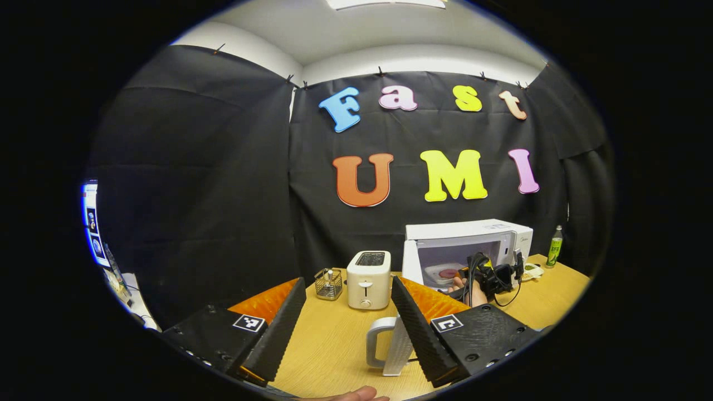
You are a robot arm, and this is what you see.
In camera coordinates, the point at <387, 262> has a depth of 46.5 cm.
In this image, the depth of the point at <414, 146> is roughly 81.2 cm.
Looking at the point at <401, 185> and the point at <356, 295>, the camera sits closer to the point at <356, 295>.
